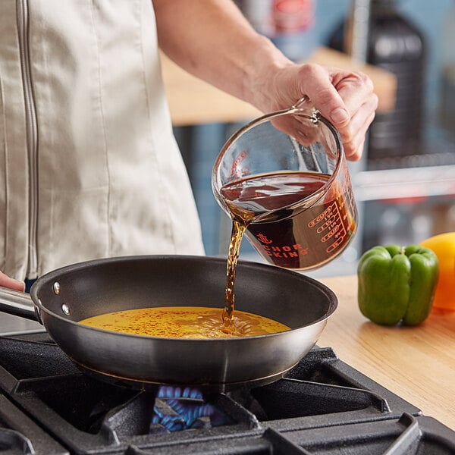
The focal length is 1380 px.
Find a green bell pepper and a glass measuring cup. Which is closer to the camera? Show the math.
Green bell pepper: at (397, 283), depth: about 129.3 cm
Glass measuring cup: at (289, 187), depth: about 117.1 cm
Comparison: 117.1 < 129.3
Answer: glass measuring cup
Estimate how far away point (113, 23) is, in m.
1.39
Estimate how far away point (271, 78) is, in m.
1.35
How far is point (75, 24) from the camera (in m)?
1.36
